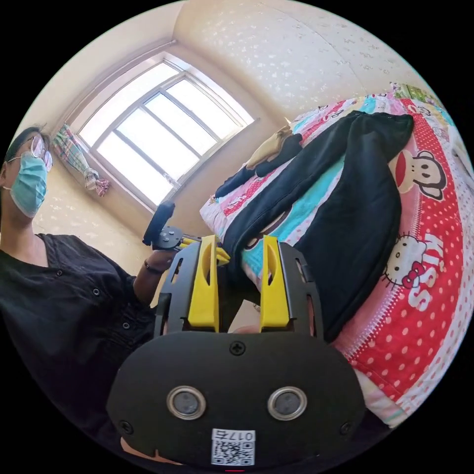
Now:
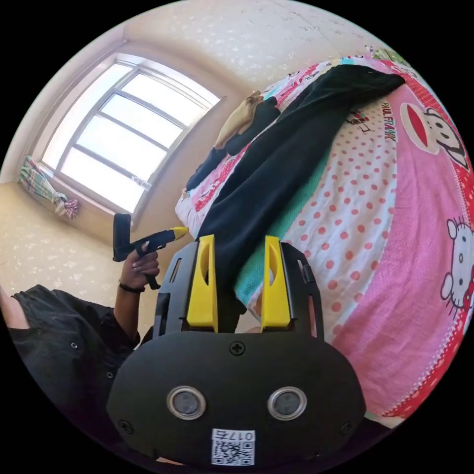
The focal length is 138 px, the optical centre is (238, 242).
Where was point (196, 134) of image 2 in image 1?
[229, 148]
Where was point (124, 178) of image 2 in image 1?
[156, 173]
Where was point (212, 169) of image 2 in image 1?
[240, 184]
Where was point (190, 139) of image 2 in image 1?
[223, 152]
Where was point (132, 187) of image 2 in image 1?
[162, 183]
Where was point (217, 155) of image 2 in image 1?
[247, 174]
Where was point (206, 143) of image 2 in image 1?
[237, 159]
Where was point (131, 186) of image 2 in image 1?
[161, 181]
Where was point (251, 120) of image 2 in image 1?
[279, 151]
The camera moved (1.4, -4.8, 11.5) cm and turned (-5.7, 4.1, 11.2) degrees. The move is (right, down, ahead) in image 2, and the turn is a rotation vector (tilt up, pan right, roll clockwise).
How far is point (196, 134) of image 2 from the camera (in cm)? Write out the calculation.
Match in image 1: (229, 148)
Lens distortion: too large to triangulate
Estimated depth ~ 123.5 cm
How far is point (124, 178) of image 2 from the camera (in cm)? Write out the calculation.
Match in image 1: (156, 173)
Lens distortion: too large to triangulate
Estimated depth ~ 115.1 cm
